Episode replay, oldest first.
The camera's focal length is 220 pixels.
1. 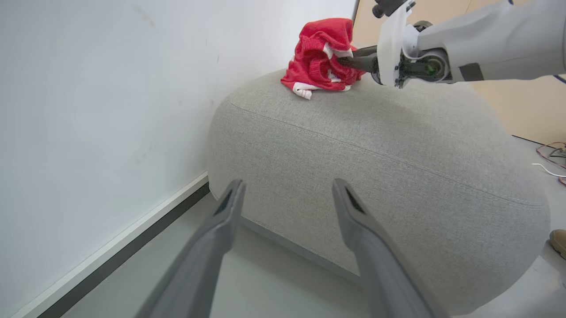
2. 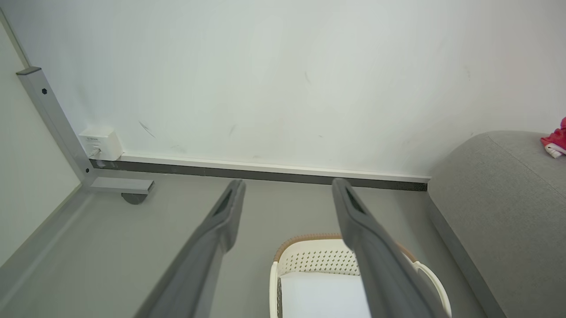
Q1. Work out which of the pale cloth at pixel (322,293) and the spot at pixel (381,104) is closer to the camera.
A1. The pale cloth at pixel (322,293)

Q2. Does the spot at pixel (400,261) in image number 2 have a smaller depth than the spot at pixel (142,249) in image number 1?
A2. Yes

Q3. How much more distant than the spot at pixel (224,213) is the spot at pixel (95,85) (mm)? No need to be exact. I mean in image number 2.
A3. 491 mm

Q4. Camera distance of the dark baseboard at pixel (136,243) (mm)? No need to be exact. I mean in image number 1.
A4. 461 mm

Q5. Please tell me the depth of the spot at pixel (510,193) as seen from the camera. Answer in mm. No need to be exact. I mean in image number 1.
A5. 256 mm

